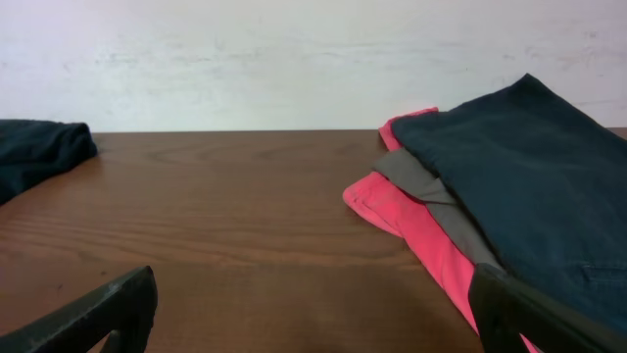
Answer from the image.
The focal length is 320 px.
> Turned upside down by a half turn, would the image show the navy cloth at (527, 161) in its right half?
no
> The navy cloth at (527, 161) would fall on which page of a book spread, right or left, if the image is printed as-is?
right
